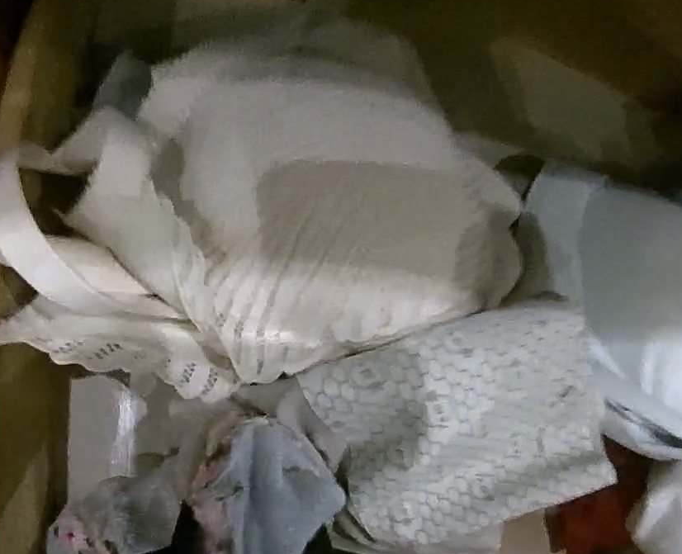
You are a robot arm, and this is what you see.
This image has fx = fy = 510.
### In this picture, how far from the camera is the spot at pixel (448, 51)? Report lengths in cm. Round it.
roughly 24cm

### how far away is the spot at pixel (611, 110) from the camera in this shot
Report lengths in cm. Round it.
roughly 27cm

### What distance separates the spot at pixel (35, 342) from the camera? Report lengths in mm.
roughly 95mm

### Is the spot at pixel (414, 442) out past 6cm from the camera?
yes

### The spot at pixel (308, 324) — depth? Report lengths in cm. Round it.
roughly 12cm

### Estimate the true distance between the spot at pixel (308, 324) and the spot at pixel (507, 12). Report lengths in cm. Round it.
roughly 22cm

